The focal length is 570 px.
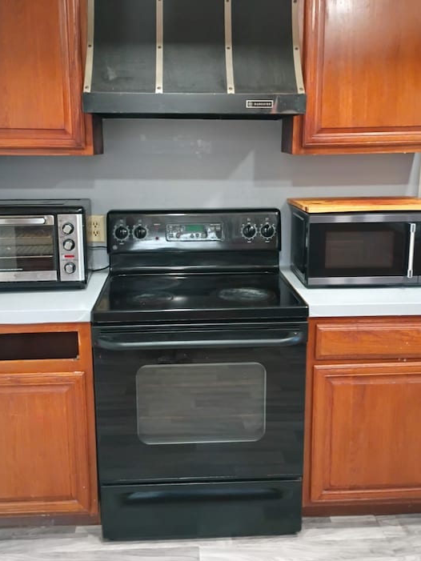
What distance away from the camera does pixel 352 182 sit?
8.28 feet

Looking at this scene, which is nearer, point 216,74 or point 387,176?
point 216,74

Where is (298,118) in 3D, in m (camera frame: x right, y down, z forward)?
(0.34, -0.62, 2.16)

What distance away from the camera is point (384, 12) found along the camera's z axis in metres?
2.08

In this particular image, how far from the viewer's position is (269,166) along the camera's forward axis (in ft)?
8.13

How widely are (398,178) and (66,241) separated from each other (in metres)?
1.47

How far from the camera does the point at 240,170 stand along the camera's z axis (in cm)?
248

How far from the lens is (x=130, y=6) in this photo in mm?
2014

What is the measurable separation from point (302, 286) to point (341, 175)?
2.02ft

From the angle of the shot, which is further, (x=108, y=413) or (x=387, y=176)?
(x=387, y=176)

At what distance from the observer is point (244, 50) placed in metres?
2.05

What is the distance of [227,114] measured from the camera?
6.61 ft

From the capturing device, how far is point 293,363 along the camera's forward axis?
2.00 m

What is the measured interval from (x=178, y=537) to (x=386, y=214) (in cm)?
143

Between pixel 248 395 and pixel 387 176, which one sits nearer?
pixel 248 395

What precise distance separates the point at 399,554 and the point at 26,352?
1515mm

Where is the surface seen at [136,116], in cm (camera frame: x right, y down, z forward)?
(-30, -67, 230)

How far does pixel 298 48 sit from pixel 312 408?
1323mm

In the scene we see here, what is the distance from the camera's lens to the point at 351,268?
219cm

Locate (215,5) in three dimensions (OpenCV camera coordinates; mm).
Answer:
(19, -1001, 2033)

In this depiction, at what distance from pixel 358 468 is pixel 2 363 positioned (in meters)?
1.35
